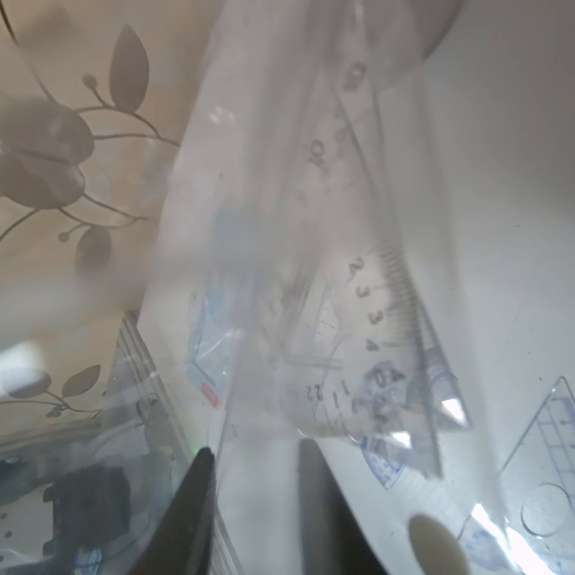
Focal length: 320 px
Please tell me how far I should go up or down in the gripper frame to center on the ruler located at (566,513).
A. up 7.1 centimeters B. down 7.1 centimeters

B

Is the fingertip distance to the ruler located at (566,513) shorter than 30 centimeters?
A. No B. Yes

B

